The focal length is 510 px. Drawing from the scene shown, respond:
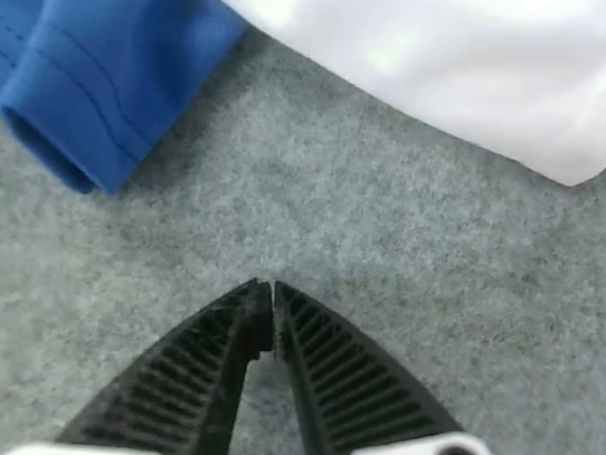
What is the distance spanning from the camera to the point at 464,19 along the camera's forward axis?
0.114m

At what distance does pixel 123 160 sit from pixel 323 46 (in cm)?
5.3

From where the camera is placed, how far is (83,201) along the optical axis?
128mm

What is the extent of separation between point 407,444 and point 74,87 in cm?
8.3

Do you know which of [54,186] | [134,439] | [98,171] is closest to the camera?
[134,439]

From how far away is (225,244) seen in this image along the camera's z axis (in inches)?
5.20

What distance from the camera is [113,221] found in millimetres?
129

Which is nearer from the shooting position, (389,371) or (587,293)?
(389,371)

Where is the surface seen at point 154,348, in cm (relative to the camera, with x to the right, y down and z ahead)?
(-3.0, 2.4, 10.2)

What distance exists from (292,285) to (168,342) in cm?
4.0

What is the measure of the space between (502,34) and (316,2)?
0.043 m

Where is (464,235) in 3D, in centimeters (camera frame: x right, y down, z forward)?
(4.4, 0.2, 14.0)

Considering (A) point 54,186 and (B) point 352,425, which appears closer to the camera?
(B) point 352,425

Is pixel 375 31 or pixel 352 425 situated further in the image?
pixel 375 31

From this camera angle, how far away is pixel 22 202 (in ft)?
0.416

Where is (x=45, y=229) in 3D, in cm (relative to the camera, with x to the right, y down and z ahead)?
(-6.4, 0.1, 12.7)

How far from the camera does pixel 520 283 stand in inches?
5.56

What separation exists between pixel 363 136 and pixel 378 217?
0.073 feet

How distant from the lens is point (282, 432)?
0.433 feet

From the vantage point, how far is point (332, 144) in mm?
136

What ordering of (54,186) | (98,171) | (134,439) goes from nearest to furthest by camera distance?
(134,439)
(98,171)
(54,186)

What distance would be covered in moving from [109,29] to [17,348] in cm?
8.1

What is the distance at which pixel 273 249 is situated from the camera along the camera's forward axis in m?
0.133
